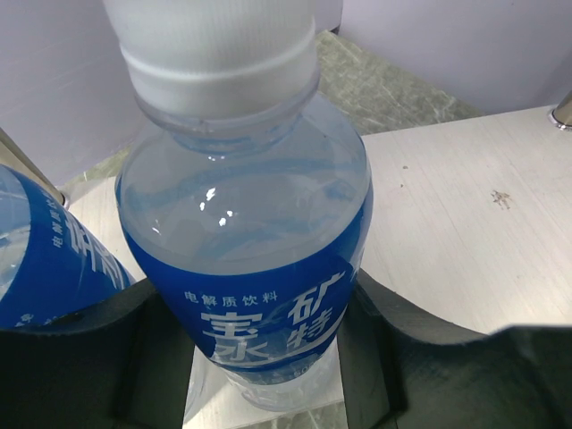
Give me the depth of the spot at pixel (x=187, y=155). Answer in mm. 69 mm
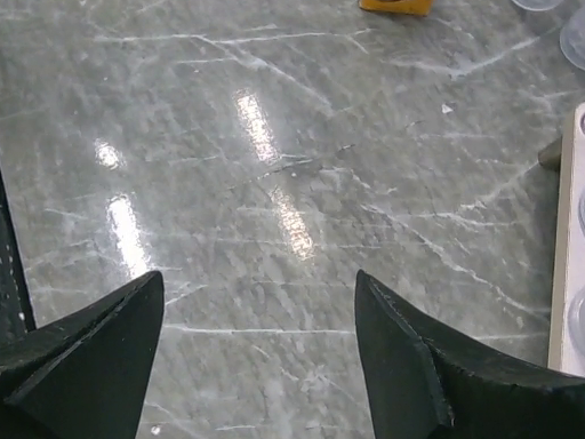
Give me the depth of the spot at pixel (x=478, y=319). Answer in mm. 383 mm
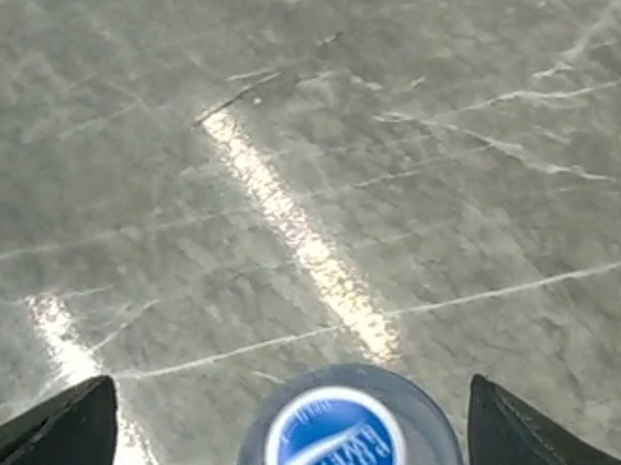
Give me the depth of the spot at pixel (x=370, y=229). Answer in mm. 388 mm
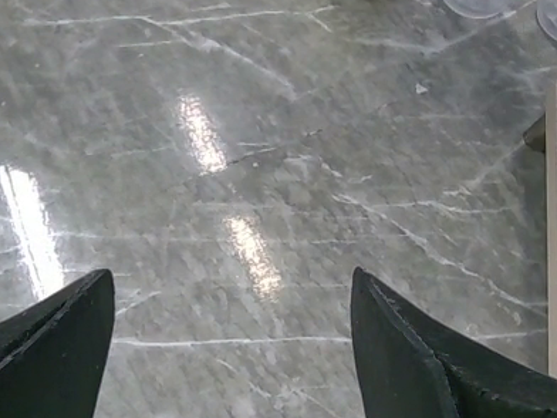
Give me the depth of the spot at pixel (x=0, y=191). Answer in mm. 430 mm
